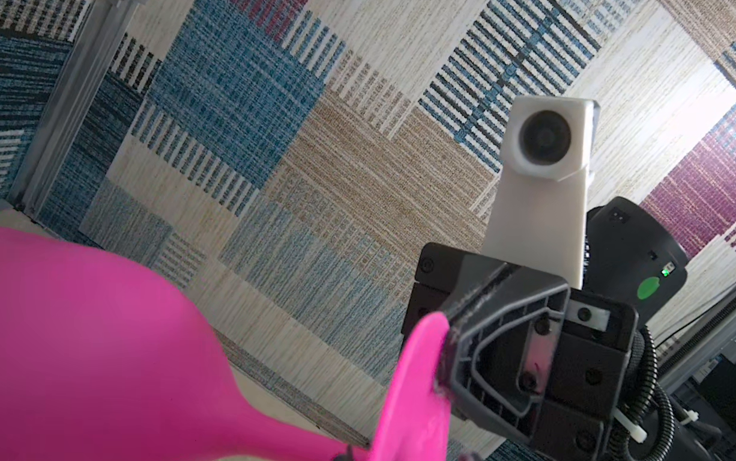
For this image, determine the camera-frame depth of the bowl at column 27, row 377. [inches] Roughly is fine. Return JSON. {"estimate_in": 4}
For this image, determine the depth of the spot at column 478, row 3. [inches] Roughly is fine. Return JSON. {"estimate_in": 22}
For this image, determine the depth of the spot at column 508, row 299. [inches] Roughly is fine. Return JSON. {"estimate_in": 6}
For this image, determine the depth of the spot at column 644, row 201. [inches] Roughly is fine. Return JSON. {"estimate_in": 23}
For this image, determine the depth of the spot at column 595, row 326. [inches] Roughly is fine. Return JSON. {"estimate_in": 7}
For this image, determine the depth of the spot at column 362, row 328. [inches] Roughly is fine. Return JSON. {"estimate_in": 28}
